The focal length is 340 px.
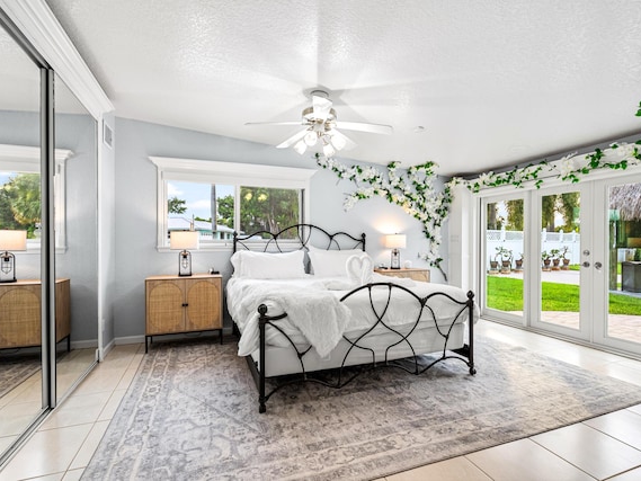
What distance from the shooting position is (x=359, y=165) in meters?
5.27

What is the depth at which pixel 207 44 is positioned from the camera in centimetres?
238

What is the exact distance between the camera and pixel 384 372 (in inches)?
121

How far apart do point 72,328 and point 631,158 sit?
546 centimetres

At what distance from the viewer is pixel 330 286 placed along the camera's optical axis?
9.84ft

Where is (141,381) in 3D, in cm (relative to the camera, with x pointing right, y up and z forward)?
(-151, -119, 292)

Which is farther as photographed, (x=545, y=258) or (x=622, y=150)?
(x=545, y=258)

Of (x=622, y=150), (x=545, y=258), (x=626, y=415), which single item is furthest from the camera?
(x=545, y=258)

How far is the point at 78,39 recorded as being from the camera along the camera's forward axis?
2.43 meters

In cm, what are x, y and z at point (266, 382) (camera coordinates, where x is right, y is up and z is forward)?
(-45, -117, 285)

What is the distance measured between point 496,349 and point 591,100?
2561 millimetres

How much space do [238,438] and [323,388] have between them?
868mm

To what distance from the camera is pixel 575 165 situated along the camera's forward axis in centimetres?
403

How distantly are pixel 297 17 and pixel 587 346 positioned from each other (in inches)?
178

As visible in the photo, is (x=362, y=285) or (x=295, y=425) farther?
(x=362, y=285)

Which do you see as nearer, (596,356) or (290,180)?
(596,356)

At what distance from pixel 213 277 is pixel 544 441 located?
3.29 metres

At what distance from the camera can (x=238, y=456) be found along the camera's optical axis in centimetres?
188

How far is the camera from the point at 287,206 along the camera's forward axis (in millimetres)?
4903

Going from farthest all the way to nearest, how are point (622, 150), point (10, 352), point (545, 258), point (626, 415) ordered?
1. point (545, 258)
2. point (622, 150)
3. point (626, 415)
4. point (10, 352)

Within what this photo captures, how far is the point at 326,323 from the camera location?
2498mm

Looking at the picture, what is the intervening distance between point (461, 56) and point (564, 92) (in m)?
1.09

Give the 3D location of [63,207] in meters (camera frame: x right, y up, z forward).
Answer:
(-1.87, 0.24, 2.52)
